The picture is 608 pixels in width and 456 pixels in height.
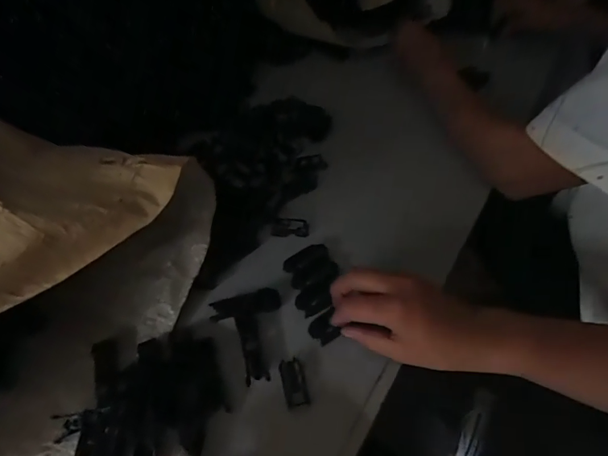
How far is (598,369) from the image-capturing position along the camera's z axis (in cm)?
32.3

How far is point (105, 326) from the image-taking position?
15.76 inches

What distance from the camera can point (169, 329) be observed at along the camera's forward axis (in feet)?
1.28

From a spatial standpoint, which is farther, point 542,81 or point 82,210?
point 542,81

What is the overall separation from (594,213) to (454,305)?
0.867 ft

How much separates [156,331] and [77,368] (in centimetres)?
7.3

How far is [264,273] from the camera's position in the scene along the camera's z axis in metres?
0.43

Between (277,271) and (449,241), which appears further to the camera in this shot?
(449,241)

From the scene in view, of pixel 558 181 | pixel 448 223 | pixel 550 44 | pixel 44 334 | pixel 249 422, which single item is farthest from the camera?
pixel 550 44

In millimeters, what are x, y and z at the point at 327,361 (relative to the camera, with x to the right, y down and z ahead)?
(20, 115, 365)

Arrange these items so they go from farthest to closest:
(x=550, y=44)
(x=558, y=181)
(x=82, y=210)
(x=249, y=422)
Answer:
1. (x=550, y=44)
2. (x=558, y=181)
3. (x=249, y=422)
4. (x=82, y=210)

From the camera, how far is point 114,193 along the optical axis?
0.30 meters

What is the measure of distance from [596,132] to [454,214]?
233 millimetres

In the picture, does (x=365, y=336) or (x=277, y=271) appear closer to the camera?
(x=365, y=336)

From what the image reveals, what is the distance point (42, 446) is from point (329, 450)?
22.3 centimetres

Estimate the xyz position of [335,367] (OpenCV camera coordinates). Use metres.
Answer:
(0.027, 0.119, 0.362)

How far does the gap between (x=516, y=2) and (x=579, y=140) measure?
0.59 metres

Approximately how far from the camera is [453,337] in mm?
323

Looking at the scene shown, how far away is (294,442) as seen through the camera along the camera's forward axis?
1.049 feet

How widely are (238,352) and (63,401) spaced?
0.15m

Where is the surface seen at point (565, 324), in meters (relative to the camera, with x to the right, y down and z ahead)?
(0.211, 0.078, 0.350)

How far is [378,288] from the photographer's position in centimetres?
34.1

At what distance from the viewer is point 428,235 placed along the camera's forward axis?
0.61 m
